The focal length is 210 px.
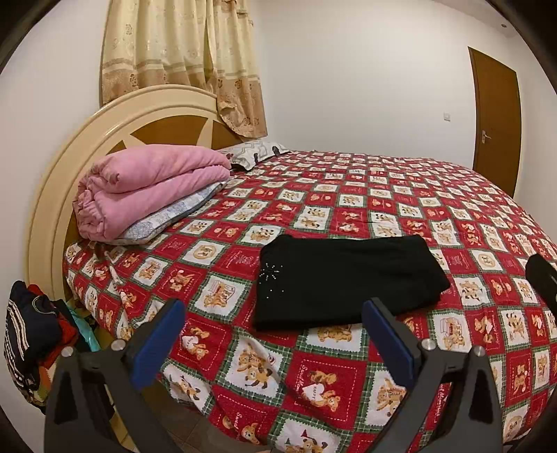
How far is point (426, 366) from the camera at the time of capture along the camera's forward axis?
0.05 m

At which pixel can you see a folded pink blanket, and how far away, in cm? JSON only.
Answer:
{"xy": [146, 188], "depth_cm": 51.4}

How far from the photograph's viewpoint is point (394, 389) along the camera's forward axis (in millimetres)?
179

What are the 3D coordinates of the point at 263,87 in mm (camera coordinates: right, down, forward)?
(-93, -1575, 1844)

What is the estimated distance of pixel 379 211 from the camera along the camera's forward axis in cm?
56.1

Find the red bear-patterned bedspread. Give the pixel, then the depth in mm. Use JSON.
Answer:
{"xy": [348, 202], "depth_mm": 622}

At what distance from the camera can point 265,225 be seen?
53.0cm

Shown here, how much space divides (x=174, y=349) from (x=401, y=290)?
356mm

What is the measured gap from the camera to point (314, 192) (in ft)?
2.32

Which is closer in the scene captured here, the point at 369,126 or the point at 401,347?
the point at 401,347

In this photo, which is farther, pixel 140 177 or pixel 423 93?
pixel 423 93

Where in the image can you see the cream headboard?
(52,195)

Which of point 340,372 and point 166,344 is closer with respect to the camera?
point 166,344

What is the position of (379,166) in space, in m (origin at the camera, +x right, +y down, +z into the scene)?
(0.585, -0.390, 1.010)

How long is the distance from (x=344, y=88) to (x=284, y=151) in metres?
1.21

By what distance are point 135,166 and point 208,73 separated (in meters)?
1.14

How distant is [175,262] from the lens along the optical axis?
0.43 metres

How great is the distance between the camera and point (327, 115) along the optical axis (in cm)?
194.5

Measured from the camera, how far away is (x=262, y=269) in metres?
0.34

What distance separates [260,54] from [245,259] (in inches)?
94.54
